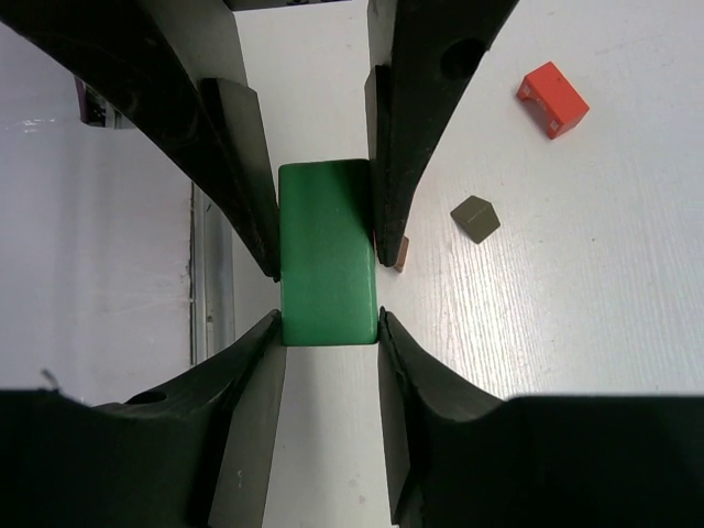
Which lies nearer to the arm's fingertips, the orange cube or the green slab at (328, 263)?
the green slab

